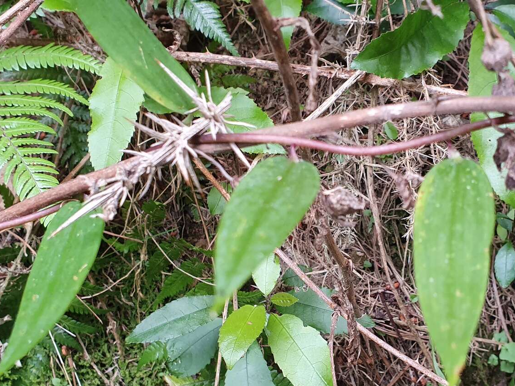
**What distance separates the surface at (430, 278) from the camera? In cm, please. Round it. Say it as you would aloud.**
Twenty-four centimetres.

**Depth to the reddish-brown stem seen at (358, 148), please. In cm, please. Round it. Say it as you would aloud.**
Twenty-six centimetres.

**Let me know the depth of the surface at (34, 305). In cm, please. Round it. Say it as you would aloud.**
Twenty-six centimetres.

**How far off is the reddish-brown stem seen at (358, 148) from the glossy dark green leaf seen at (453, 255)? In cm, please. Round it. Say it as you would aloud.**
Six centimetres.

**How much distance separates the camera from the glossy dark green leaf seen at (453, 255)? In cm, please. Round it. Say it as you would aloud.**
Twenty-four centimetres.

